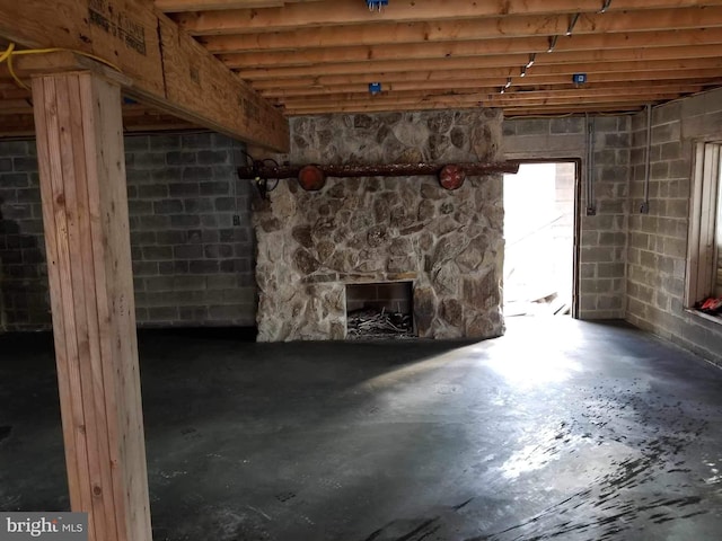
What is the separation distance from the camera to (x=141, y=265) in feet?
21.4

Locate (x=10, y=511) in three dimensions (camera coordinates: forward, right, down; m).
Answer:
(2.71, -1.77, 1.22)

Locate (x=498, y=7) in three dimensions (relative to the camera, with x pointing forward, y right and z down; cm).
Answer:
(265, 68, -130)

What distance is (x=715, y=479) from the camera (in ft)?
9.24

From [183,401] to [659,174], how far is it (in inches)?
201

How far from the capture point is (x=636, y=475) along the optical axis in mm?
2879

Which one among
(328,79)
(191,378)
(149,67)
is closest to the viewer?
(149,67)

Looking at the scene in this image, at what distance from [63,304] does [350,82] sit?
2874mm

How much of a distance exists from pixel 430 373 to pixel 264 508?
7.35 ft

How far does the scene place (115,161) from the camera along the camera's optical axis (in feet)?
6.23

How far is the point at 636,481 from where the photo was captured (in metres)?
2.81

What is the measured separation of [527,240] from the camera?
1086cm

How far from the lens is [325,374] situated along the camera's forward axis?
15.3 feet

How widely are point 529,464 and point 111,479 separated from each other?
2.20 meters

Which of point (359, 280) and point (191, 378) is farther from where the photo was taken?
point (359, 280)

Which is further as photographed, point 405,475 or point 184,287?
point 184,287

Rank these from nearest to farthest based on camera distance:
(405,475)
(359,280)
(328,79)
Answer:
(405,475) → (328,79) → (359,280)

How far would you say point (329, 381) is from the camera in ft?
14.7

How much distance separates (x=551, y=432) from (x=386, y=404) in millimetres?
1167

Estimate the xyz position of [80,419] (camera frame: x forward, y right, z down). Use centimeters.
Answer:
(185, -97, 52)

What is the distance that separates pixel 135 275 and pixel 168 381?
2361 millimetres

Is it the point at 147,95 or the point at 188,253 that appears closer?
the point at 147,95

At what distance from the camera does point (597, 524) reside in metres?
2.47
